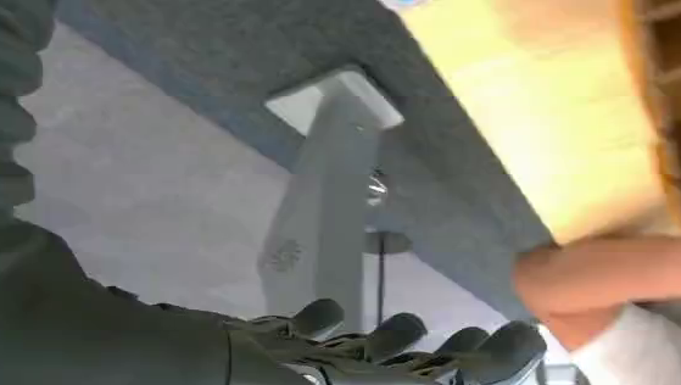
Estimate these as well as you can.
How far off is pixel (113, 152) from pixel (361, 212) (feet)? Tell me briefly.
Answer:
Looks like 3.3ft.
How far off is pixel (474, 196) from whoever took this picture (feet)? Tell me briefly.
Answer:
Depth: 6.9ft.
If you measured from the camera, would pixel (361, 212) or pixel (463, 3) be closer? Answer in a sentence.
Answer:
The closer one is pixel (463, 3).
Are the camera and pixel (615, 254) less than 0.9ft apart?
Answer:
no
Work out how far pixel (474, 196) is from pixel (615, 254). Report lengths in feet. Tell me briefly.
Answer:
approx 5.2ft
How far does the camera sit from pixel (398, 179) (feet)? Tell me briefly.
Answer:
Depth: 6.5ft.
checking depth order, pixel (282, 229) or pixel (113, 152) nearer the camera? Tell me briefly.
Answer:
Pixel (282, 229), I think.
I need the actual distance from pixel (282, 229) to pixel (398, 179), not the on-screen one. Report lengths in feet. Tell me briefly.
Answer:
Estimated: 2.4ft.
